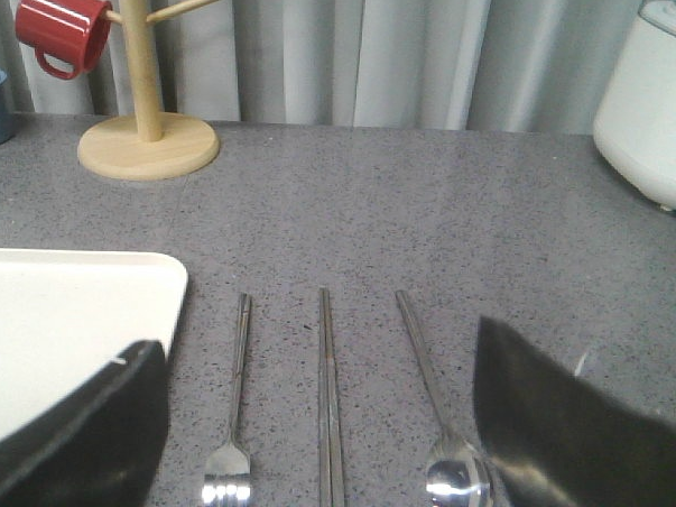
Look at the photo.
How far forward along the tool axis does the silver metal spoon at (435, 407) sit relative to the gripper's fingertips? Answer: 19.1cm in the pointing direction.
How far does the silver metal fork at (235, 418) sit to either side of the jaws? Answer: Looks like 5.2cm left.
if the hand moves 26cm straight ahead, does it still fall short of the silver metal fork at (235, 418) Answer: No
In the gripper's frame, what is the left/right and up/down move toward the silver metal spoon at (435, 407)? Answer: It's 7.3cm right and 16.1cm down in the gripper's frame.
